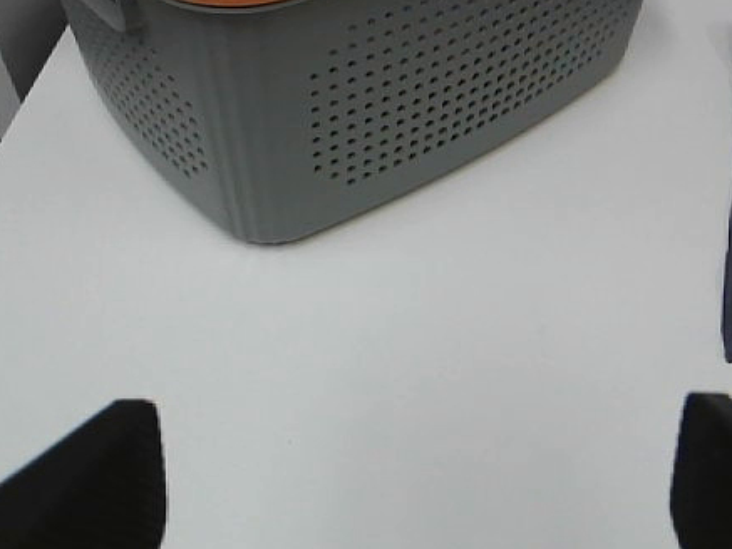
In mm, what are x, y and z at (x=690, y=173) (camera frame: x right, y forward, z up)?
(209, 519, 65)

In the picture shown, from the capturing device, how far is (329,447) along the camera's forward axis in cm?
39.9

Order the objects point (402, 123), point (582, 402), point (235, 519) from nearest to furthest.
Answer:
point (235, 519)
point (582, 402)
point (402, 123)

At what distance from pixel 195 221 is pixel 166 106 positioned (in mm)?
85

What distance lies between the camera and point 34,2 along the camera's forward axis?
0.615 m

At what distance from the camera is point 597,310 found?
45.0 cm

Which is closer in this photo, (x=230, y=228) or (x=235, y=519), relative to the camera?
(x=235, y=519)

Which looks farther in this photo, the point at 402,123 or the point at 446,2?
the point at 402,123

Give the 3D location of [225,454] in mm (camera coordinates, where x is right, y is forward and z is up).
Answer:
(-66, 398, -84)

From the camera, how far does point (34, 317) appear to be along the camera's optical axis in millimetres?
450

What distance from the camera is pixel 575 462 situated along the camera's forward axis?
1.290 ft

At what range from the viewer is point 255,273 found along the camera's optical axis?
46.8 centimetres

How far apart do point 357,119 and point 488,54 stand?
88 millimetres

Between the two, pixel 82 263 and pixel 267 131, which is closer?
pixel 267 131

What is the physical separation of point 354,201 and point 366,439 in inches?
5.56

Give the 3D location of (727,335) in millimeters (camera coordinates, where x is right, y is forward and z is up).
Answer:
(194, 437, -33)

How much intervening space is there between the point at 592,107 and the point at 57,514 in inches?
20.71

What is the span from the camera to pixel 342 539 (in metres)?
0.371

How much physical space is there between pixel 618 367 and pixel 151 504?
34.9cm

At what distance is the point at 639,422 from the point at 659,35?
1.123ft

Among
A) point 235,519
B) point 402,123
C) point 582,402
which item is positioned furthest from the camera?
point 402,123

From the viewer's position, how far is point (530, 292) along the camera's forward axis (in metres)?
0.458

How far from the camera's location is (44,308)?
454 mm
